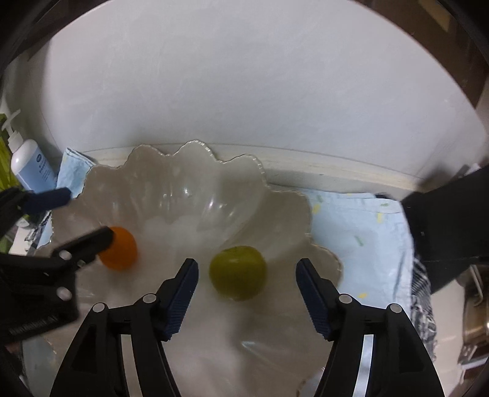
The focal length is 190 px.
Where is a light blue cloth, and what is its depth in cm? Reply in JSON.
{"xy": [365, 229], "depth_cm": 20.9}
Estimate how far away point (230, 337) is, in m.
0.139
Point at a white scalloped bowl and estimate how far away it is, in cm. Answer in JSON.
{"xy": [184, 204], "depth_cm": 19.6}
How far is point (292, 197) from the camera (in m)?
0.158
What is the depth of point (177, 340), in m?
0.133
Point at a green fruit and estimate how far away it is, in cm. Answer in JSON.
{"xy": [238, 269], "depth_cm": 13.8}
